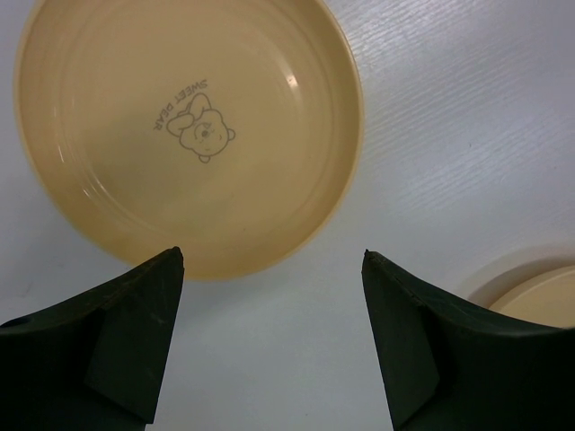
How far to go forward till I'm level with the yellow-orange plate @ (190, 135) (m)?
0.103 m along the approach axis.

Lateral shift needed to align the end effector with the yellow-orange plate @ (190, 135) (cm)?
5.7 cm to the left or so.

